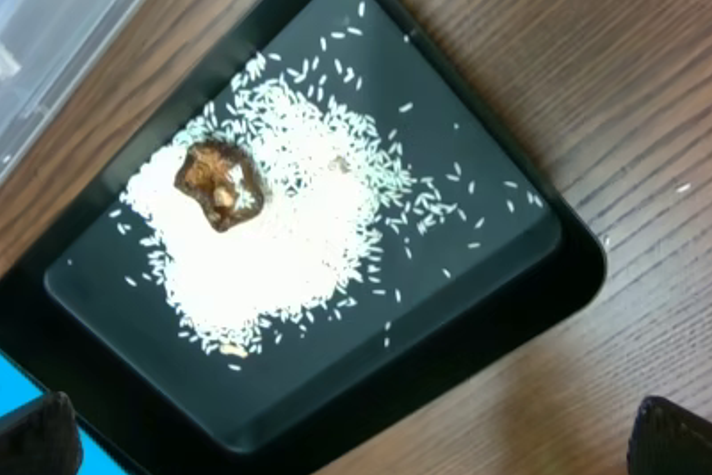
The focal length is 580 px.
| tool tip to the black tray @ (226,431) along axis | 7.8in |
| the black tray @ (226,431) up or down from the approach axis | down |
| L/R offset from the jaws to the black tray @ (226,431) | 3.1in left |
